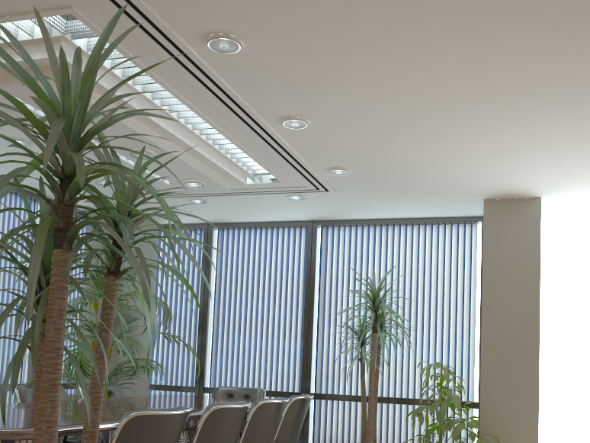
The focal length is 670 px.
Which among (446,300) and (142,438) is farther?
(446,300)

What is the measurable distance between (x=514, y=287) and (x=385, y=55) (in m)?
3.81

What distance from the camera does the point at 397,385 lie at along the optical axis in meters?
8.25

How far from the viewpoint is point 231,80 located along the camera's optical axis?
4.73 meters

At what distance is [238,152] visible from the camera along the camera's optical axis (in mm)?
6323

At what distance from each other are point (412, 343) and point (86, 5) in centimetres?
580

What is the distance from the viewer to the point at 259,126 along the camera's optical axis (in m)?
5.55

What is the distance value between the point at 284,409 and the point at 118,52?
3.26 meters

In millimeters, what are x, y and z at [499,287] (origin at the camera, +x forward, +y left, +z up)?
(7192, -2216, -706)

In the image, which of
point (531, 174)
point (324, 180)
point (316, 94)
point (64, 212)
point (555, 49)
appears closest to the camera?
point (64, 212)

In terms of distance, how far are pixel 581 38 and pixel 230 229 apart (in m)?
6.18

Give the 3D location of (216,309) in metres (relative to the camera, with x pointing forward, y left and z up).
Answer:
(9.22, 1.08, -1.22)

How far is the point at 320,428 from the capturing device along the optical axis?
334 inches

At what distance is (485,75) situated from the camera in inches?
175

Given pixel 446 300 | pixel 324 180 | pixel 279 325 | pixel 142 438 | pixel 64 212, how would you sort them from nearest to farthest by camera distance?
1. pixel 64 212
2. pixel 142 438
3. pixel 324 180
4. pixel 446 300
5. pixel 279 325

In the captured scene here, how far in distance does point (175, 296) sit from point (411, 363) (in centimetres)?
348

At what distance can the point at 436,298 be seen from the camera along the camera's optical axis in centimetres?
837

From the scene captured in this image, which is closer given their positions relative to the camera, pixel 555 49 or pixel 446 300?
pixel 555 49

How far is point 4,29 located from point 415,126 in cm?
410

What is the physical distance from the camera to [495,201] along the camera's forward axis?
741cm

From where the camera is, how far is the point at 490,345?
7.09m

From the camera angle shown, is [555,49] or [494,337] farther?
[494,337]

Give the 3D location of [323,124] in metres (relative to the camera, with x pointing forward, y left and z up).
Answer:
(5.46, -0.23, 0.76)
